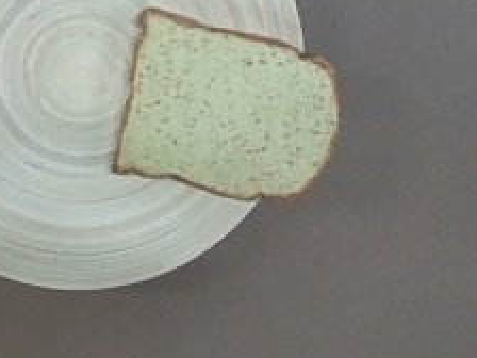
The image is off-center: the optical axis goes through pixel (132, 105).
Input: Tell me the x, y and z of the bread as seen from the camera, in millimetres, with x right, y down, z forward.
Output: (67, 7, 549)
